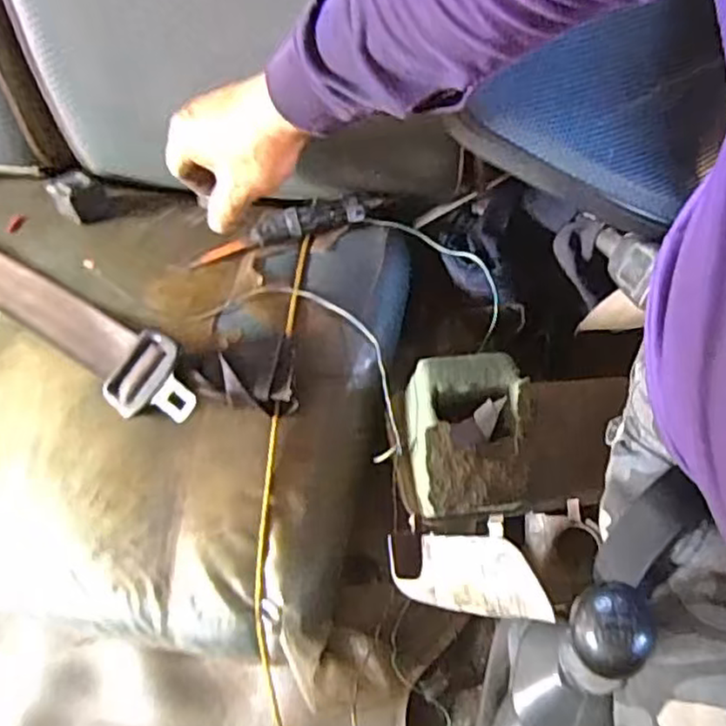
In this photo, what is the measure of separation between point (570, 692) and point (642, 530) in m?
0.13

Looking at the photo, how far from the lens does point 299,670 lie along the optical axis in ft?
1.67

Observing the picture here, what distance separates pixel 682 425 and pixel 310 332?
1.110ft

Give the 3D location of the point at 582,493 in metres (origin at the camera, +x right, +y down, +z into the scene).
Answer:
(0.207, 0.124, 0.595)

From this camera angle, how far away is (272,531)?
1.755 ft

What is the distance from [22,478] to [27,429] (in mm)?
39

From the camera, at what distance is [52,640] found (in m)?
0.61

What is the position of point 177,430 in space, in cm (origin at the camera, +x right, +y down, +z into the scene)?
(-13.8, 5.8, 55.9)

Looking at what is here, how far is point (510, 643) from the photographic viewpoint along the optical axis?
1.668ft

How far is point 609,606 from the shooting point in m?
0.30

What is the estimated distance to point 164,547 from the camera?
1.758 feet

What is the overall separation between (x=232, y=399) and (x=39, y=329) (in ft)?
0.57

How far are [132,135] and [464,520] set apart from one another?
1.465 ft

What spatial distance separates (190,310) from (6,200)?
0.753 ft

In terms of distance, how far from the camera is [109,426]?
1.852 ft

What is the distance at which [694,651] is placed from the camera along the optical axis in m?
0.34

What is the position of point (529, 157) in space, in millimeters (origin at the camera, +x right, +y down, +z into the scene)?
(138, -159, 544)

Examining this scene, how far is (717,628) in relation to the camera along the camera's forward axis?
1.093ft
